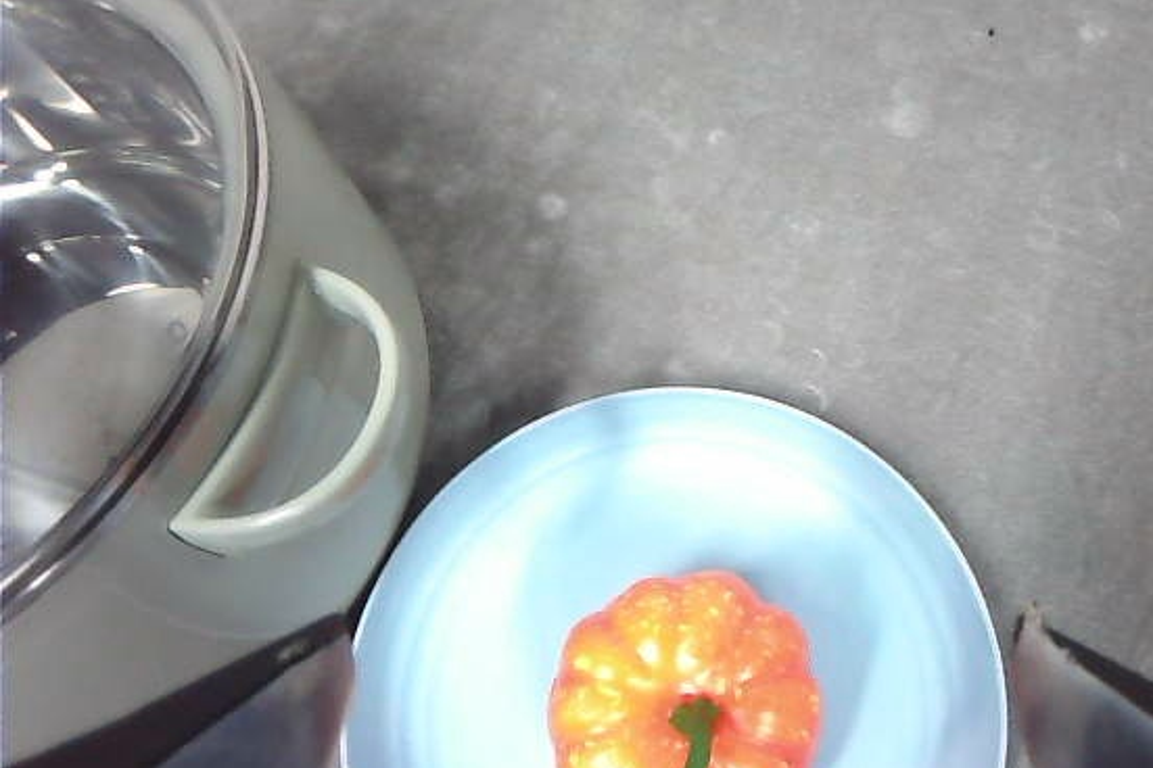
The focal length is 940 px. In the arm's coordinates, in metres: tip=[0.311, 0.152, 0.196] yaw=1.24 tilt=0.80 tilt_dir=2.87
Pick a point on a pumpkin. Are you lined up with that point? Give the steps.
Pumpkin: at (688, 708)
Spot straight below the gripper: (704, 750)
Offset right in the image: about -0.005 m
Offset up in the image: about 0.011 m
Image right, in the arm's axes = (cos(yaw), sin(yaw)) = (cos(1.24), sin(1.24)) = (0.325, 0.946)
Image up, in the arm's axes = (-sin(yaw), cos(yaw)) = (-0.946, 0.325)
Move = offset right * image right + offset up * image up = -0.005 * (0.325, 0.946) + 0.011 * (-0.946, 0.325) = (-0.012, -0.001) m
Goal = tip + move = (0.311, 0.152) + (-0.012, -0.001) = (0.299, 0.151) m
Distance to move = sqrt((-0.012)^2 + (-0.001)^2) = 0.012 m
Lined up (within 0.02 m)? 0.012 < 0.02, so yes
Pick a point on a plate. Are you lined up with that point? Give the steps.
Plate: at (878, 566)
Spot straight below the gripper: (704, 750)
Offset right in the image: about 0.056 m
Offset up in the image: about 0.066 m
Image right, in the arm's axes = (cos(yaw), sin(yaw)) = (cos(1.24), sin(1.24)) = (0.325, 0.946)
Image up, in the arm's axes = (-sin(yaw), cos(yaw)) = (-0.946, 0.325)
Move = offset right * image right + offset up * image up = 0.056 * (0.325, 0.946) + 0.066 * (-0.946, 0.325) = (-0.044, 0.074) m
Goal = tip + move = (0.311, 0.152) + (-0.044, 0.074) = (0.267, 0.226) m
Distance to move = sqrt((-0.044)^2 + 0.074^2) = 0.086 m
Lined up (within 0.02 m)? 0.086 >= 0.02, so no
